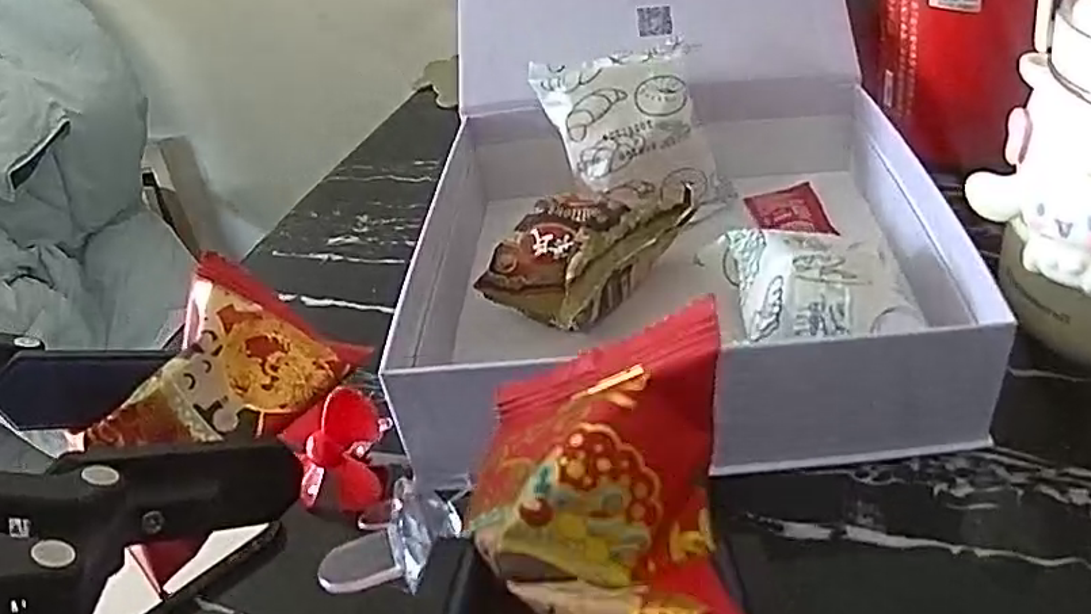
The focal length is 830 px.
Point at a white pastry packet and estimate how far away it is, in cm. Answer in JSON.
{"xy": [805, 288], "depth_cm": 29.4}
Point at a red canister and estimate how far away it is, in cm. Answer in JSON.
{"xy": [956, 18], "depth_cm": 40.5}
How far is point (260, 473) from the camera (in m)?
0.158
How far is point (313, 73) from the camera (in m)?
0.822
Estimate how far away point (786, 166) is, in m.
0.462
